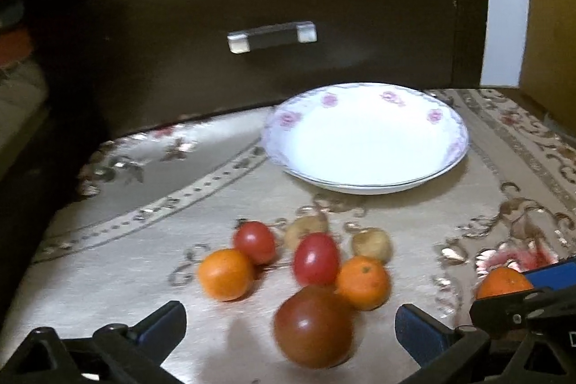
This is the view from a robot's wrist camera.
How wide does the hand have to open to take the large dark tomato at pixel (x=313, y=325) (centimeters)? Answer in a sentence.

Side to side, the width of the large dark tomato at pixel (x=313, y=325) is about 4.0 centimeters.

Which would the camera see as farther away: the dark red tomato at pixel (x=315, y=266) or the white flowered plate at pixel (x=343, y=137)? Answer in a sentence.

Looking at the dark red tomato at pixel (x=315, y=266) and the white flowered plate at pixel (x=343, y=137), the one further back is the white flowered plate.

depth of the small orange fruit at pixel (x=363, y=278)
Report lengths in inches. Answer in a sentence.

Measured from the camera, the small orange fruit at pixel (x=363, y=278) is 7.2 inches away.

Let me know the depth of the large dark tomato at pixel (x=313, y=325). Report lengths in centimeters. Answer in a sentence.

Along the camera's viewing axis, the large dark tomato at pixel (x=313, y=325) is 15.3 centimeters out.

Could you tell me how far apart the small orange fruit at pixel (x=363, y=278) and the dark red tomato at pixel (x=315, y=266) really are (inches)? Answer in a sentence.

The real-world distance between the small orange fruit at pixel (x=363, y=278) and the dark red tomato at pixel (x=315, y=266) is approximately 1.1 inches.

